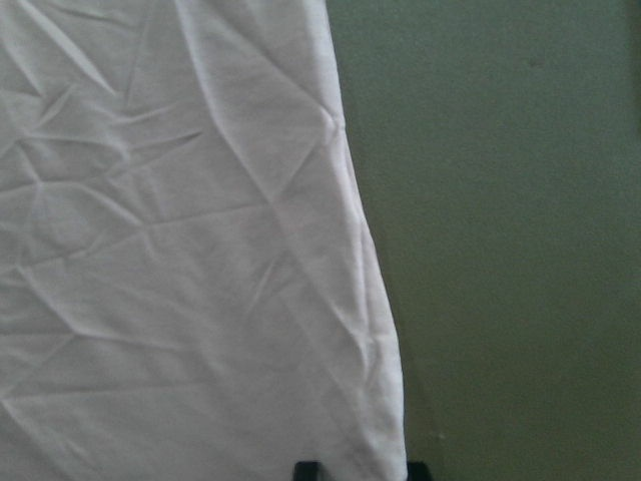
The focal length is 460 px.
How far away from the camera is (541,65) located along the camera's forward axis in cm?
15.6

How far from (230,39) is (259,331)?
0.097 metres

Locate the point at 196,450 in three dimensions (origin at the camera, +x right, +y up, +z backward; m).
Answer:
(-0.040, -0.068, -0.150)

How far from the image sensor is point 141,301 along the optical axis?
152 mm

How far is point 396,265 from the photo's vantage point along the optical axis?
0.152 meters

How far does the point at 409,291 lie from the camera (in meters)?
0.152

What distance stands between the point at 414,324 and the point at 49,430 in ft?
0.404

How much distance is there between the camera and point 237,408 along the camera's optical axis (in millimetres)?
150

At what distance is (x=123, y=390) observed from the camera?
0.151 metres

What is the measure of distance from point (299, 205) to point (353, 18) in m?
0.067

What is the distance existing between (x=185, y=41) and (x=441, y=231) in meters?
0.106

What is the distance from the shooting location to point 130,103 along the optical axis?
0.509 feet

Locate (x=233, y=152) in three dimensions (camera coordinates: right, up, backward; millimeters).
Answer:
(-29, 29, -154)

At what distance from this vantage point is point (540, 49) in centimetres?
15.7

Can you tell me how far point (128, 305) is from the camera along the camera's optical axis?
15.2cm

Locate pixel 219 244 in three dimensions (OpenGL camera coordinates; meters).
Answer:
(-0.034, -0.002, -0.153)

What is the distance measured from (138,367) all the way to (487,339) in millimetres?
114
